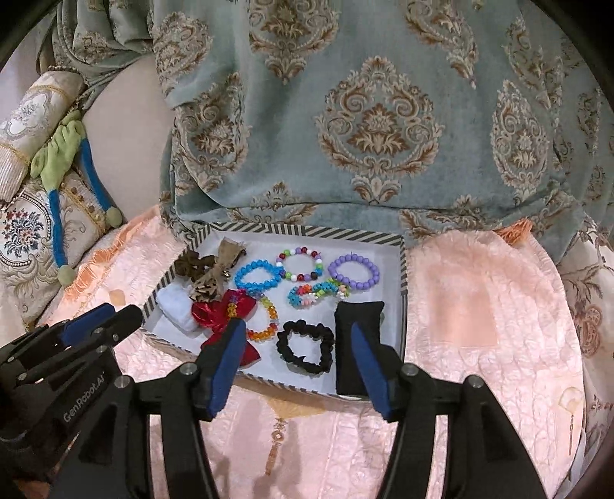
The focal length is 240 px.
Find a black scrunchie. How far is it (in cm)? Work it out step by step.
Position in the image: (318, 331)
Opposite edges: (276, 343), (332, 349)
Span in the image = sqrt((332 - 276)^2 + (349 - 343)^2) = 56 px
Real span ≈ 5.9 cm
Distance = focal length * real span / span in the image = 240 * 5.9 / 56 = 25.3 cm
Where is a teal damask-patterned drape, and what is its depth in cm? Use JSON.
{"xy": [418, 120], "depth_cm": 28.9}
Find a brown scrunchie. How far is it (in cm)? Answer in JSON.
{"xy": [210, 285], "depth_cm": 28.5}
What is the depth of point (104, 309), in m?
0.14
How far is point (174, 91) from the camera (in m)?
0.32
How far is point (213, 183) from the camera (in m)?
0.42
